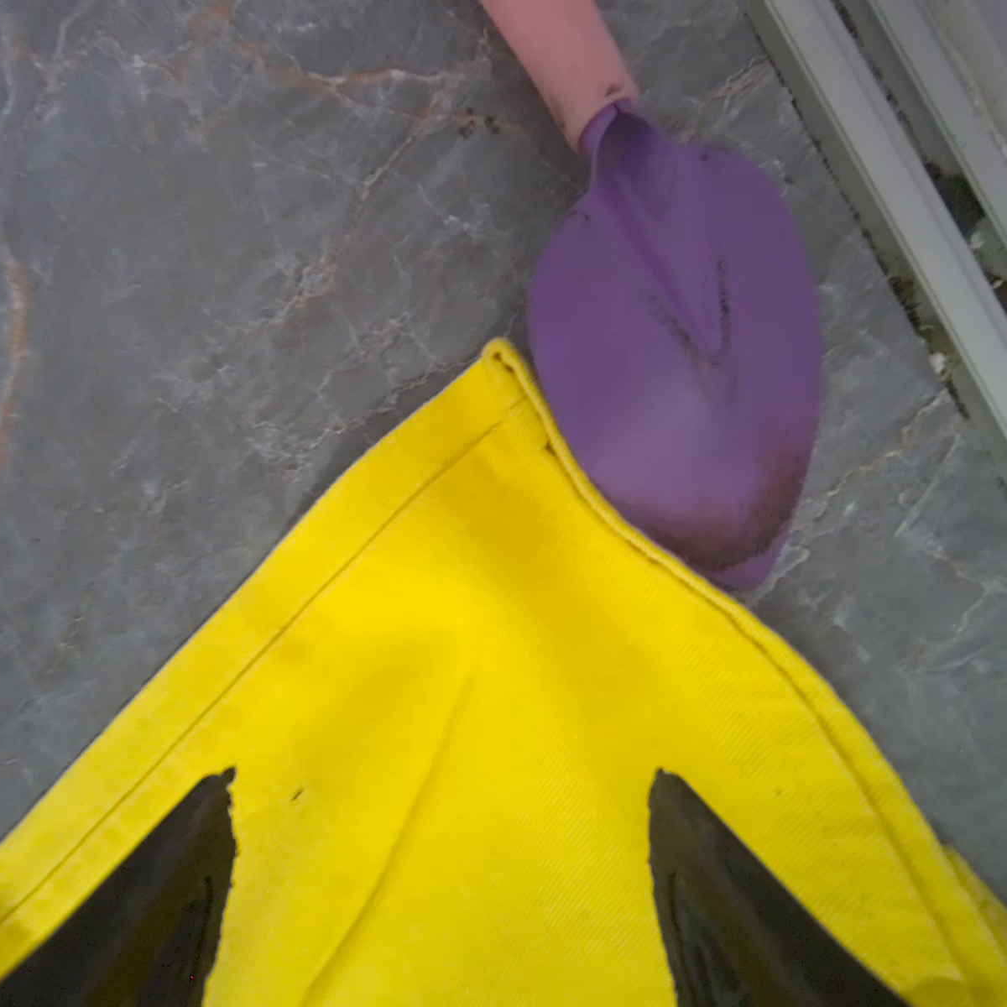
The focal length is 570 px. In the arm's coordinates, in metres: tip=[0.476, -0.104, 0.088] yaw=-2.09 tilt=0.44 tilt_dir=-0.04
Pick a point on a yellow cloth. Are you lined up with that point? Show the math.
Yellow cloth: pixel (460, 665)
Spot straight below the gripper: (485, 661)
Error right in the image ≈ -0.008 m
Error up in the image ≈ -0.002 m
Image right, in the arm's axes = (cos(yaw), sin(yaw)) = (cos(-2.09), sin(-2.09)) = (-0.496, -0.868)
Image up, in the arm's axes = (-sin(yaw), cos(yaw)) = (0.868, -0.496)
Move = error right · image right + error up · image up = -0.008 · (-0.496, -0.868) + (-0.002) · (0.868, -0.496) = (0.002, 0.008) m
Target = tip + move = (0.476, -0.104) + (0.002, 0.008) = (0.478, -0.096) m
Distance to move = √(0.002² + 0.008²) = 0.008 m
Lined up (within 0.02 m)? 0.008 < 0.02, so yes
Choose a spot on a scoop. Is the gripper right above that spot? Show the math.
Scoop: pixel (673, 288)
Spot straight below the gripper: (485, 661)
Error right in the image ≈ 0.043 m
Error up in the image ≈ 0.090 m
Image right, in the arm's axes = (cos(yaw), sin(yaw)) = (cos(-2.09), sin(-2.09)) = (-0.496, -0.868)
Image up, in the arm's axes = (-sin(yaw), cos(yaw)) = (0.868, -0.496)
Move = error right · image right + error up · image up = 0.043 · (-0.496, -0.868) + 0.090 · (0.868, -0.496) = (0.057, -0.082) m
Target = tip + move = (0.476, -0.104) + (0.057, -0.082) = (0.533, -0.186) m
Distance to move = √(0.057² + (-0.082)²) = 0.100 m
Lined up (within 0.02 m)? 0.100 ≥ 0.02, so no
